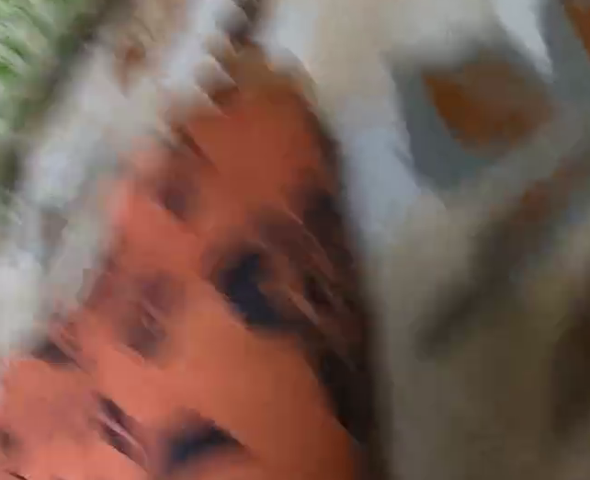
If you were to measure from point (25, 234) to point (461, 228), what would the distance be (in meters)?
0.43

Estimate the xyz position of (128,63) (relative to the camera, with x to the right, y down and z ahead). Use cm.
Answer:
(-11.3, -13.3, 38.6)

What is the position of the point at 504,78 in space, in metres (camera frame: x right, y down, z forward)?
(0.057, -0.046, 0.142)

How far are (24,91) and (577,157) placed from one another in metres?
0.49

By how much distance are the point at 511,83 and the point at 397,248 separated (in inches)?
2.21

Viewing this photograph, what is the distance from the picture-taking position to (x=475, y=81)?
0.15 metres

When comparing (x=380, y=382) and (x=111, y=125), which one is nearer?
(x=380, y=382)

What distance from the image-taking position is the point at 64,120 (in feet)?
1.53

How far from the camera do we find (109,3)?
1.547 ft

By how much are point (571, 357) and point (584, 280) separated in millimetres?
17

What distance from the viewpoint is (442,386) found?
0.13m

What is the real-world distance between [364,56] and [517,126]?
0.07 m

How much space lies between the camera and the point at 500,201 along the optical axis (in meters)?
0.13

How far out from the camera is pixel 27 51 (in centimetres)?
45.2

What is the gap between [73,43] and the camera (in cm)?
47.5

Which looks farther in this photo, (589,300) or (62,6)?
(62,6)

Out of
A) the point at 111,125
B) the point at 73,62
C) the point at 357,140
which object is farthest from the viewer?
the point at 73,62

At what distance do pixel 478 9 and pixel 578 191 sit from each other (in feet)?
0.23

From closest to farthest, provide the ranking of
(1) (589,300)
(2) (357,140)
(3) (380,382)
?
1. (1) (589,300)
2. (3) (380,382)
3. (2) (357,140)

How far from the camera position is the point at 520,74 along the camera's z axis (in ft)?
0.46

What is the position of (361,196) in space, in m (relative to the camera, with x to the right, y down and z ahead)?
(0.020, -0.013, 0.168)

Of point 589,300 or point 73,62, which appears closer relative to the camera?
point 589,300

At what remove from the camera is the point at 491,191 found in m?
0.14
